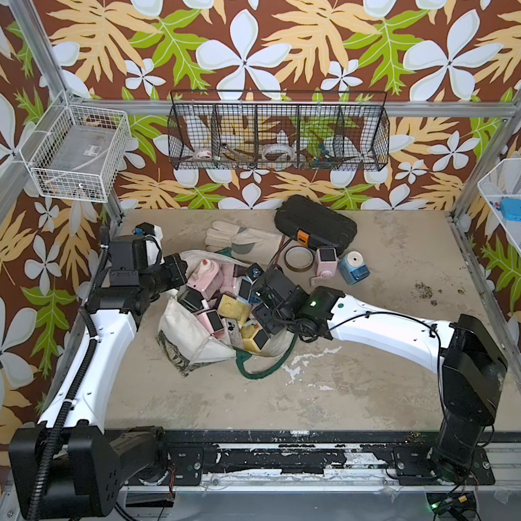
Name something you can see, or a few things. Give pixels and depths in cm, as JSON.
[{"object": "blue pencil sharpener", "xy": [354, 269], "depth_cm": 100.7}, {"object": "black base rail", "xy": [309, 457], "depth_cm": 77.5}, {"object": "yellow pencil sharpener", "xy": [228, 305], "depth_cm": 87.6}, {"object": "brown tape roll", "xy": [298, 258], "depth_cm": 109.2}, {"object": "large pink pencil sharpener", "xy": [205, 277], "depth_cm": 84.5}, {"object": "black hard case", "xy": [334, 232], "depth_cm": 109.5}]
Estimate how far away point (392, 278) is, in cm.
109.3
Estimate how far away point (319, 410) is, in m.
0.834
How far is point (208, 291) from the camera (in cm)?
84.3
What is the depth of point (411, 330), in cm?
50.8
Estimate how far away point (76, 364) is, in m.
0.471
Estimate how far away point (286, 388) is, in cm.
86.8
